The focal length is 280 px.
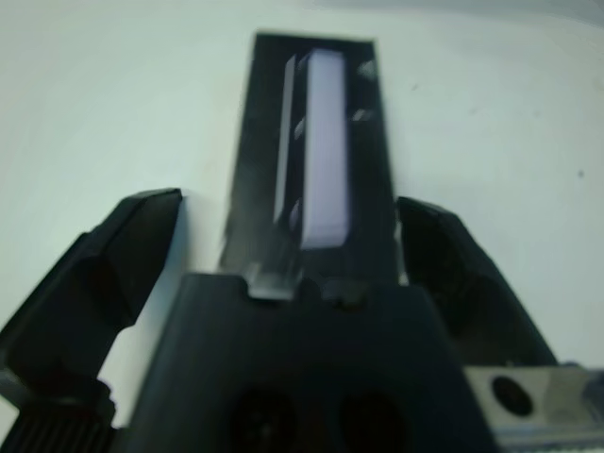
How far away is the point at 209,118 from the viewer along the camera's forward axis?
132 mm

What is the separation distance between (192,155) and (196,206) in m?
0.026

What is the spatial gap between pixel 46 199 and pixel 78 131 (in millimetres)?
35

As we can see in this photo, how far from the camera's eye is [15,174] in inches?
4.55

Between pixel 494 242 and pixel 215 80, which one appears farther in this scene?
pixel 215 80

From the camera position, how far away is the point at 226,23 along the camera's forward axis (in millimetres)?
159

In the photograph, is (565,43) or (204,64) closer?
(204,64)

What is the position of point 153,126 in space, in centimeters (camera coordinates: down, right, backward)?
(-4.7, -6.1, -12.8)

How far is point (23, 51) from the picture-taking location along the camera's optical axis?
5.67 inches

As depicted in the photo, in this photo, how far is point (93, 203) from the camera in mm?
112

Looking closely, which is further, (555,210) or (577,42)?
(577,42)

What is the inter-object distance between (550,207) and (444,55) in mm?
100

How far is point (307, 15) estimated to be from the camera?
0.166 m

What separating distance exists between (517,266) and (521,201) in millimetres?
32

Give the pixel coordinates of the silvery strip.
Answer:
(311,160)

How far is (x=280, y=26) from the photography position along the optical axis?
0.161 metres

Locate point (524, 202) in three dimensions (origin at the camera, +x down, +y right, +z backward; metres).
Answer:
(-0.011, 0.106, -0.123)

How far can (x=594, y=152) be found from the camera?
137 millimetres
